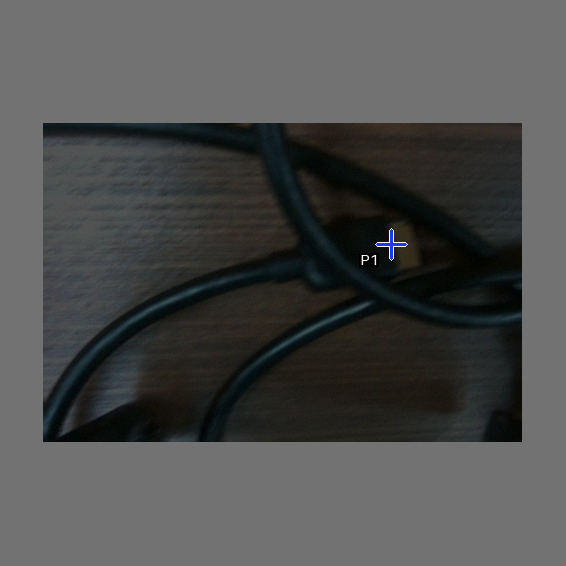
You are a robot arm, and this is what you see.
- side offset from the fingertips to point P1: right: 1.7 cm
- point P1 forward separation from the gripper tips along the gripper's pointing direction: 0.8 cm
